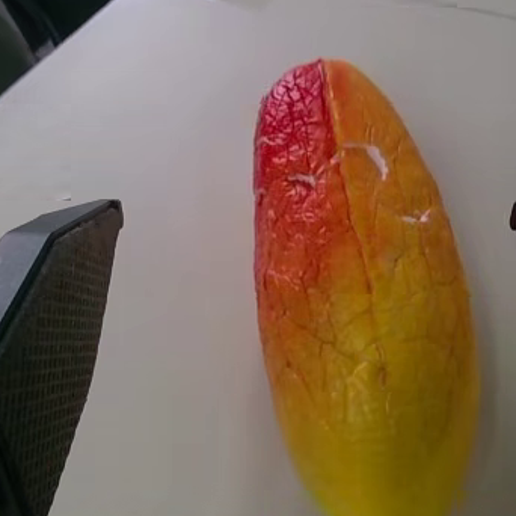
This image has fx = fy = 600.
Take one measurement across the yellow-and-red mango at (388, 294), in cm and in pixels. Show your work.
Physical size: about 4.7 cm
Edges: (258, 313), (465, 283)
Apparent size = sqrt((465 - 258)^2 + (313 - 283)^2) = 209 px
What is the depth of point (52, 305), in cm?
7.2
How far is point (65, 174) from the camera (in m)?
0.221
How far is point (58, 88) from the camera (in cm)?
26.0
